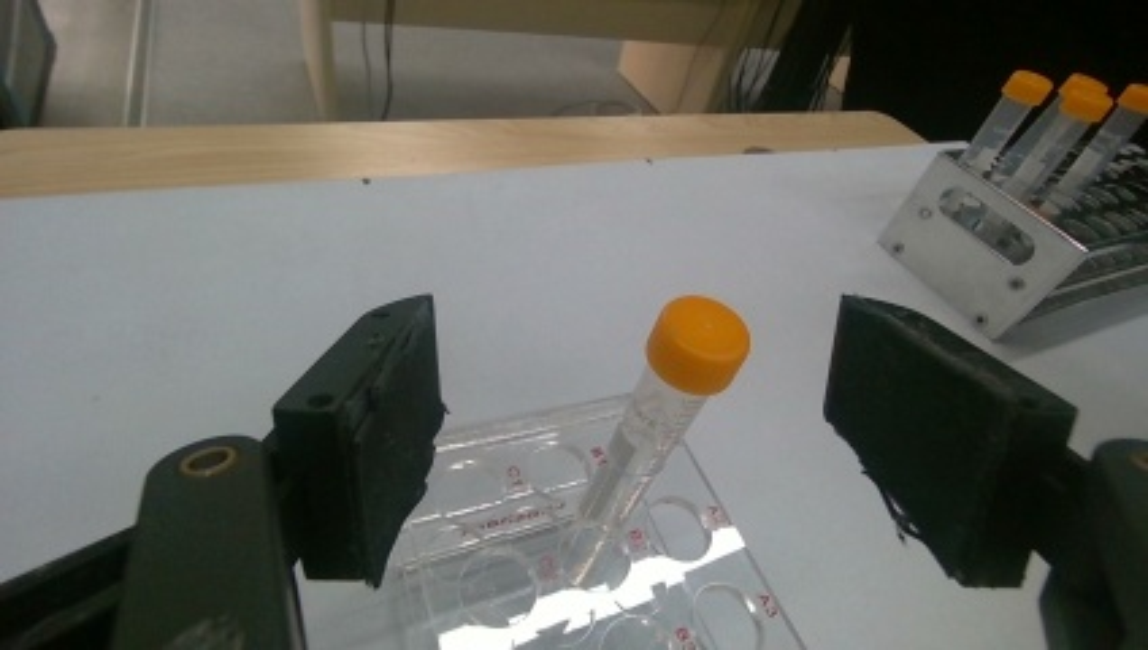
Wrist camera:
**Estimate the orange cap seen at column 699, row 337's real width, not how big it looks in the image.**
~1.9 centimeters.

